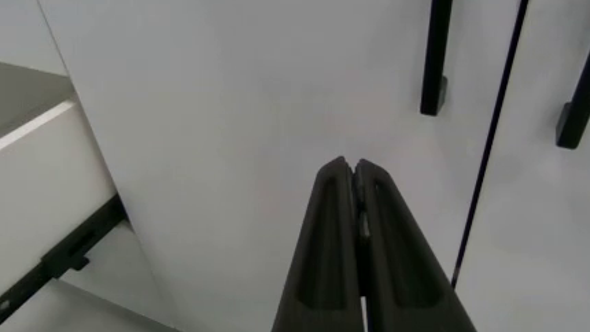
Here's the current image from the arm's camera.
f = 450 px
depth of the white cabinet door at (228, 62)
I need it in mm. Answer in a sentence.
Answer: The depth of the white cabinet door at (228, 62) is 347 millimeters.
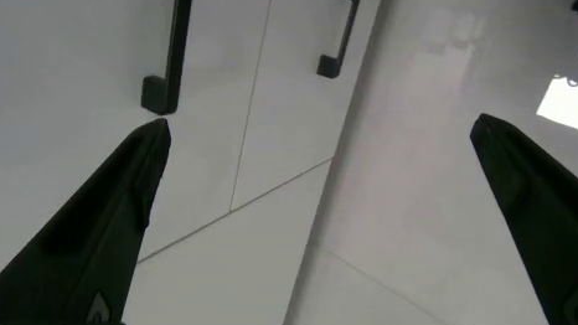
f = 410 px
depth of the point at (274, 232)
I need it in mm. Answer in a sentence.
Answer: The depth of the point at (274, 232) is 470 millimeters.
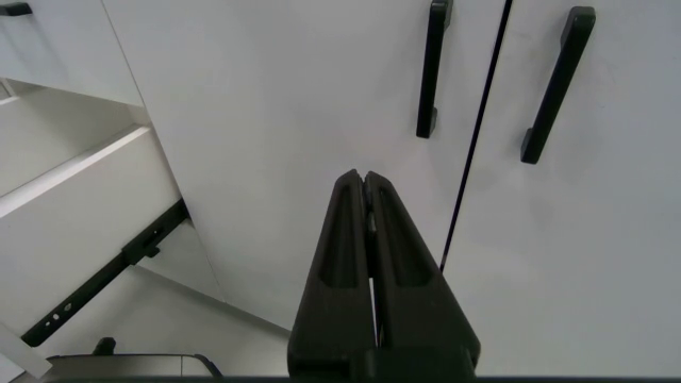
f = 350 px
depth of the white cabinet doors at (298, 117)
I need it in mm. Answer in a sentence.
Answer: The depth of the white cabinet doors at (298, 117) is 341 millimeters.
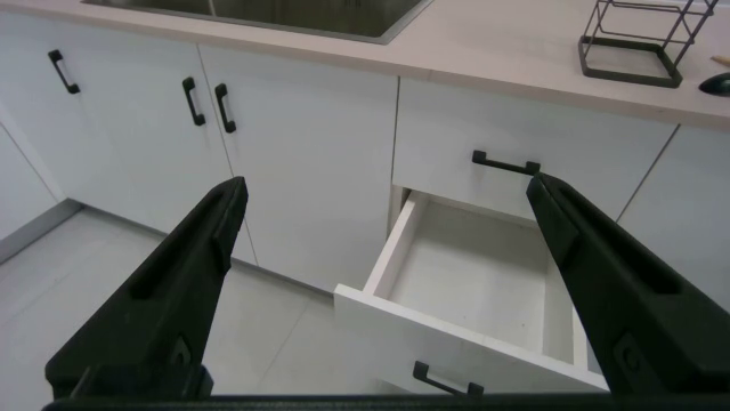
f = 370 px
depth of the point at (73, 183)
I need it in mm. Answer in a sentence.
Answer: The depth of the point at (73, 183) is 1182 millimeters.
